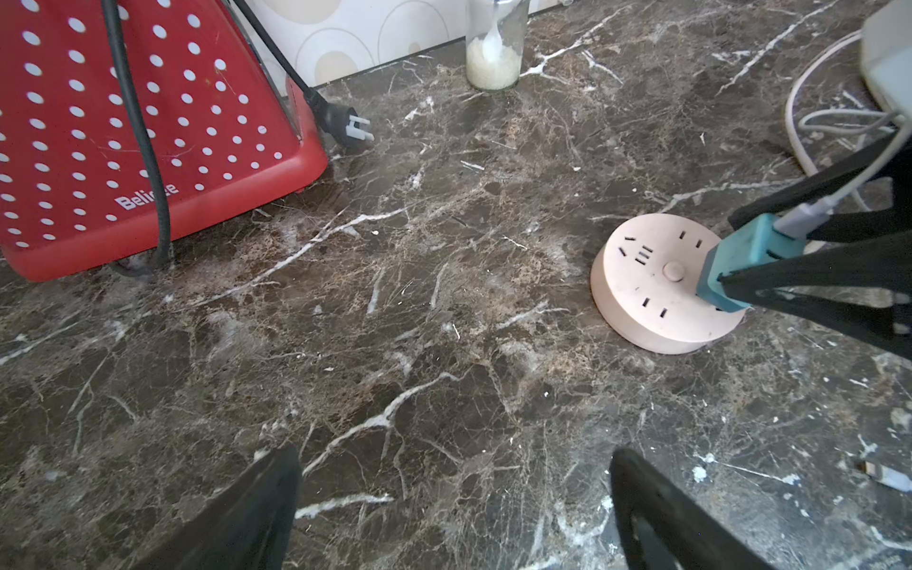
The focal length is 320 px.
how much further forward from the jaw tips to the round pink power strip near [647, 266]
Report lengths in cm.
15.8 centimeters
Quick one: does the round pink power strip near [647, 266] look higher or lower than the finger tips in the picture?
higher
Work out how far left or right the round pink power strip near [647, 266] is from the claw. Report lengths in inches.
right: 5.8 inches
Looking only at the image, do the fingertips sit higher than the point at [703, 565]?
yes
